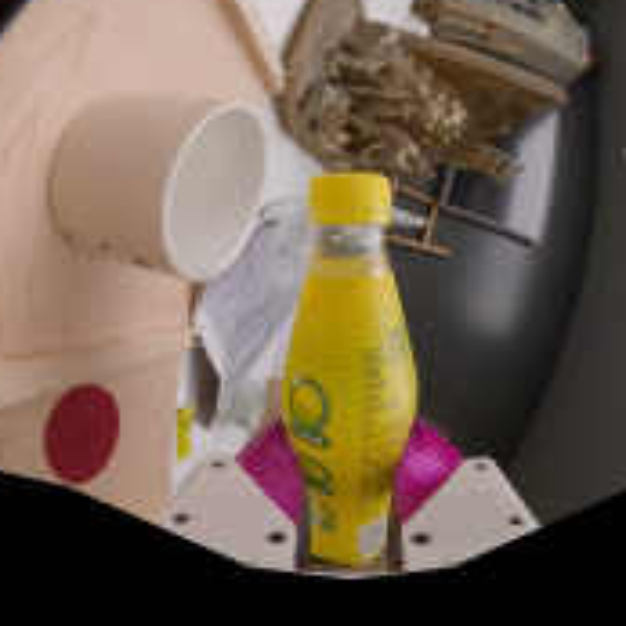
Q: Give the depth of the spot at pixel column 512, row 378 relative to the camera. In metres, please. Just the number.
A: 2.28
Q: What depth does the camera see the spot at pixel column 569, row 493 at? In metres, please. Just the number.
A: 1.38
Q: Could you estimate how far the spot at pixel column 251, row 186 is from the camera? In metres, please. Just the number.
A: 0.16
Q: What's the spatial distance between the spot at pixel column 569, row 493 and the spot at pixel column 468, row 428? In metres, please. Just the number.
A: 1.17
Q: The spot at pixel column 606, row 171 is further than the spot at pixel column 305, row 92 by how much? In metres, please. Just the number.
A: 1.39
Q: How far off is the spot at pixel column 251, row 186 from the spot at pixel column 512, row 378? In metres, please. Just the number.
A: 2.80
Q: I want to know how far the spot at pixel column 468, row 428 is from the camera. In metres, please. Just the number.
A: 2.42
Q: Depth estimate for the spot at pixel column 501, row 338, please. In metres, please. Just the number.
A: 2.25
